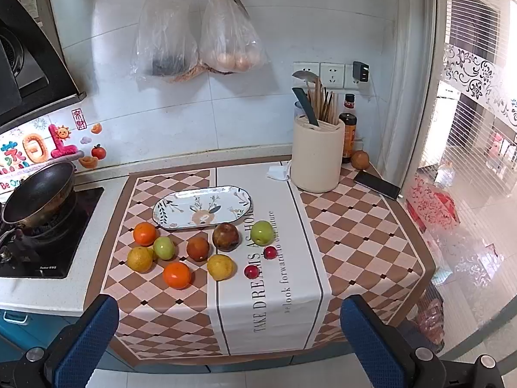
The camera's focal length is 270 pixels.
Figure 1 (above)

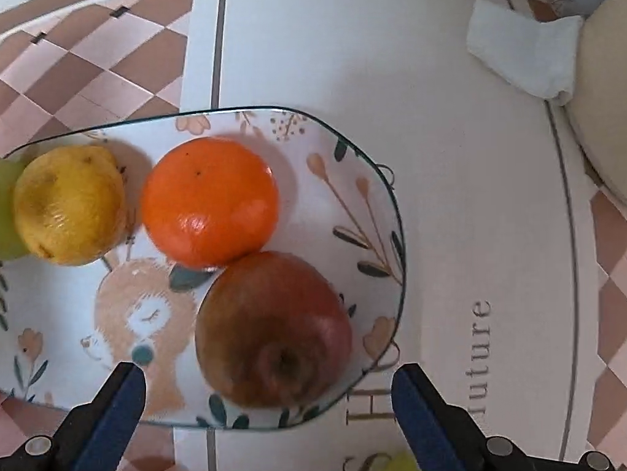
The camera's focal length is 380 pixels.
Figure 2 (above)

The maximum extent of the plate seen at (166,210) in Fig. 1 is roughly 28 cm.
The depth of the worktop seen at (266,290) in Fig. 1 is 56 cm.
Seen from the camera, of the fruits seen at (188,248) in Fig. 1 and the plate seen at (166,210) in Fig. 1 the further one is the plate.
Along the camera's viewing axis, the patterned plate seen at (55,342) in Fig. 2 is 20 cm out.
